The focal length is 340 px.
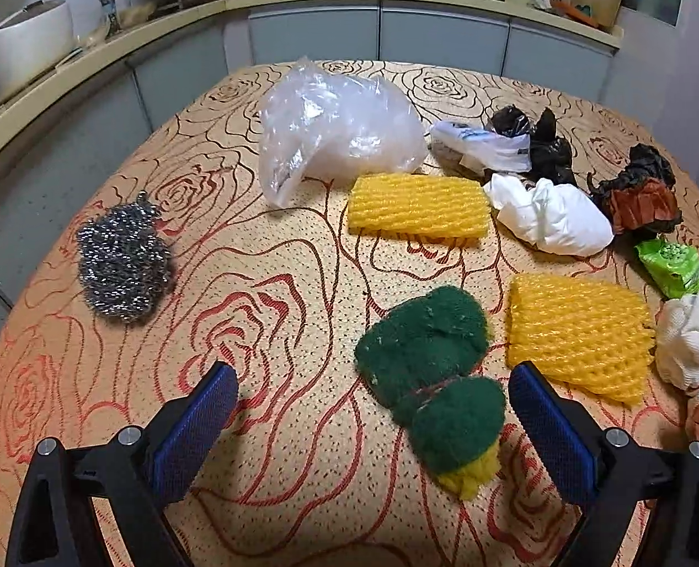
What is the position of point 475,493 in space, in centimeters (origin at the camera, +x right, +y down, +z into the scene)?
(4.4, 7.7, 10.0)

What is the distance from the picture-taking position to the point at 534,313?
0.131 meters

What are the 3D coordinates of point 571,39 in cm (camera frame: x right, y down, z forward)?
(63.3, -71.0, 63.4)

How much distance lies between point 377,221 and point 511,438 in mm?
125

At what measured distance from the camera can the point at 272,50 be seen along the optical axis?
2.547ft

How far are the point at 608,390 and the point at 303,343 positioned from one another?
0.140m

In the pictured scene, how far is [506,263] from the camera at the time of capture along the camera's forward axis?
0.566ft

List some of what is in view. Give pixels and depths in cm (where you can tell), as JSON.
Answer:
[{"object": "rose-patterned table", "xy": [283, 458], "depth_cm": 11.6}, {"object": "rice cooker", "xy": [24, 44]}, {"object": "steel wool ball", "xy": [123, 265], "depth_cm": 14.1}, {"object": "clear plastic bag", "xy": [339, 127]}, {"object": "kitchen counter", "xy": [96, 55]}]

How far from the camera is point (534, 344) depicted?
12.6cm

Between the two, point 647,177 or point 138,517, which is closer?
point 138,517

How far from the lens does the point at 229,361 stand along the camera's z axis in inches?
5.63

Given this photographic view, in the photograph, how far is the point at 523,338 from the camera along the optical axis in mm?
127

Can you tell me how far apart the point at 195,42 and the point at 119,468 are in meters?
0.875

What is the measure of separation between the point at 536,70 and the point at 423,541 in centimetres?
109.9

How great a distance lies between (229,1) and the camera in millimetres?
644

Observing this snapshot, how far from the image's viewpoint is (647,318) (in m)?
0.119

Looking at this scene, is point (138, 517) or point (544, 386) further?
point (544, 386)

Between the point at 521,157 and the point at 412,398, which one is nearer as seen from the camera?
the point at 412,398
